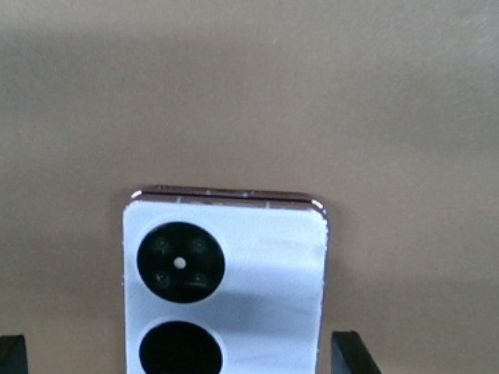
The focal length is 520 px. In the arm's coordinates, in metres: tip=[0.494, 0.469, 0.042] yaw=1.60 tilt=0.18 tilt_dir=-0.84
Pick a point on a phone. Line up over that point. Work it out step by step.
Phone: pixel (224, 265)
Spot straight below the gripper: (192, 305)
Error right in the picture ≈ 0.011 m
Error up in the picture ≈ 0.016 m
Picture right, in the arm's axes = (cos(yaw), sin(yaw)) = (cos(1.60), sin(1.60)) = (-0.029, 1.000)
Picture up, in the arm's axes = (-sin(yaw), cos(yaw)) = (-1.000, -0.029)
Move = error right × picture right + error up × picture up = 0.011 × (-0.029, 1.000) + 0.016 × (-1.000, -0.029) = (-0.016, 0.011) m
New position = tip + move = (0.494, 0.469) + (-0.016, 0.011) = (0.478, 0.480) m
Length of the move = √((-0.016)² + 0.011²) = 0.019 m
Lined up before the move (within 0.02 m)? 0.019 < 0.02, so yes
